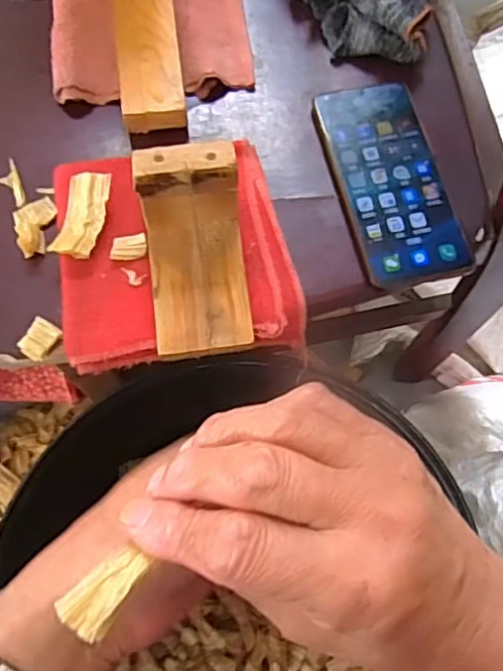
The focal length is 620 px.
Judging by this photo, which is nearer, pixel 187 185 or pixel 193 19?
pixel 187 185

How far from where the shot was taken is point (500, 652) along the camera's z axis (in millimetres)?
220

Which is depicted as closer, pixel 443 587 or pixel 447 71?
pixel 443 587

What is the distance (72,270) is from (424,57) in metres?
0.32

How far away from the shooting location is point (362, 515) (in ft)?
0.64

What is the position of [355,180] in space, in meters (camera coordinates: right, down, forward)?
(0.077, -0.113, 0.442)

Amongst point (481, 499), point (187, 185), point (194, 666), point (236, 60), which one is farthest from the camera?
point (194, 666)

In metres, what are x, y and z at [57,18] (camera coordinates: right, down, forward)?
(-0.151, -0.249, 0.482)

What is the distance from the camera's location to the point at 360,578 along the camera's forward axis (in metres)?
0.19

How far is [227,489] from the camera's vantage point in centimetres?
20.1

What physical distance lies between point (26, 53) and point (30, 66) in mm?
13

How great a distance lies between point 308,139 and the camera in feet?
1.52

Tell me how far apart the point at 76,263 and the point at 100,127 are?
12.0 centimetres

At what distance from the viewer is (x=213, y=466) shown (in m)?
0.20

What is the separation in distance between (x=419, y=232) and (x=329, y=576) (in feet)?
0.98

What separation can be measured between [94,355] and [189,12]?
0.956 ft

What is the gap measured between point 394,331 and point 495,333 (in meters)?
0.14

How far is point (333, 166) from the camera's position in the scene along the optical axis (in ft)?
1.48

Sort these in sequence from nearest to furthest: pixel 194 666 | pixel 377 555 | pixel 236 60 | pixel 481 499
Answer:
pixel 377 555 → pixel 481 499 → pixel 236 60 → pixel 194 666

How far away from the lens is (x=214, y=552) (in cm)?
19.5

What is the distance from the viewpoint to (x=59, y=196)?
0.44 metres

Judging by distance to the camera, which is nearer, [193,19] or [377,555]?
[377,555]

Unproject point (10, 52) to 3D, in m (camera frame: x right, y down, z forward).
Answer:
(-0.187, -0.222, 0.484)
